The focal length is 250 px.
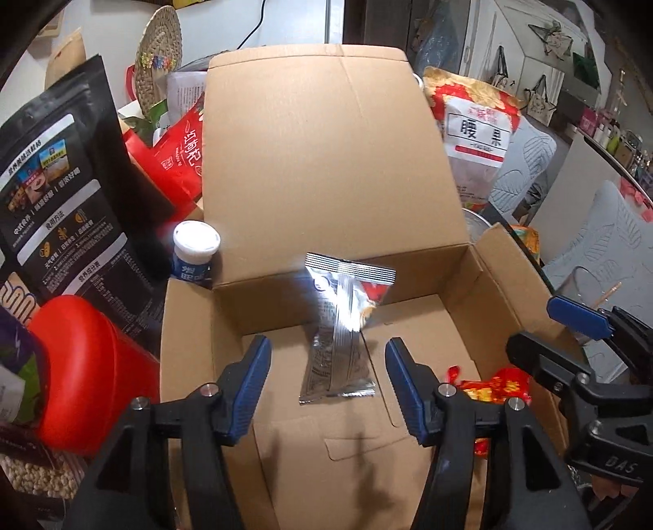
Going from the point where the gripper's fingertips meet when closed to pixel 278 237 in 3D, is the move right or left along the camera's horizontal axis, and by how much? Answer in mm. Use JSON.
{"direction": "left", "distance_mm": 35}

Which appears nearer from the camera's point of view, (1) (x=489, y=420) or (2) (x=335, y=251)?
(1) (x=489, y=420)

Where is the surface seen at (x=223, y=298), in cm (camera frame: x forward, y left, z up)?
(18.2, 7.9, -1.8)

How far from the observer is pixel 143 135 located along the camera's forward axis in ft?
0.96

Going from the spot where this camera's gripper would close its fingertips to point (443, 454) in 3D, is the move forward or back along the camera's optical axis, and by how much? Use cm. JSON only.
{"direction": "back", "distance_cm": 8.2}

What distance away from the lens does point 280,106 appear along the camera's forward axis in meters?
0.18

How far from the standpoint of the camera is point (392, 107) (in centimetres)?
20.0

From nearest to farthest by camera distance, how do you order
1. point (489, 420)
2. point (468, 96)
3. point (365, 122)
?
point (489, 420)
point (365, 122)
point (468, 96)

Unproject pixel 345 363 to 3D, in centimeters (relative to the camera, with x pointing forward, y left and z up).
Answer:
(17.5, -1.5, -6.4)

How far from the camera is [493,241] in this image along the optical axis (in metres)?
0.19

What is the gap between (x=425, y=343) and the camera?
0.24m

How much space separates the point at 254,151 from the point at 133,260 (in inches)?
5.16

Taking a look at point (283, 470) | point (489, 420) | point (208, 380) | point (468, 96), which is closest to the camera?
point (489, 420)

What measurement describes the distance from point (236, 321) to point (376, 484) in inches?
7.70

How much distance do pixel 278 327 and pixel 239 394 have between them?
165 mm

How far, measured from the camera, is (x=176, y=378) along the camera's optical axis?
0.365 feet

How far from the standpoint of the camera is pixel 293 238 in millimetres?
183

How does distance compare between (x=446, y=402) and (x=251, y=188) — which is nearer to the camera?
(x=446, y=402)

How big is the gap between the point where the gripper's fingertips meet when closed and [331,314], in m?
0.04

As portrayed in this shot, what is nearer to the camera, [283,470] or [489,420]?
[489,420]

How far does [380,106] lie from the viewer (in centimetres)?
19.8

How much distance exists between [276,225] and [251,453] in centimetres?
18.1

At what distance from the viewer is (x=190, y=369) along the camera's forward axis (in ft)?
0.40

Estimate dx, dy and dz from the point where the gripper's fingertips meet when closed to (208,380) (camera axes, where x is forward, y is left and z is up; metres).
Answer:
(0.000, 0.071, -0.028)

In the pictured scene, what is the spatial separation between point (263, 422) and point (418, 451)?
5.72 inches

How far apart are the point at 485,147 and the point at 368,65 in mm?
190

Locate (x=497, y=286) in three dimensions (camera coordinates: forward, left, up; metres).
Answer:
(0.187, -0.154, -0.009)
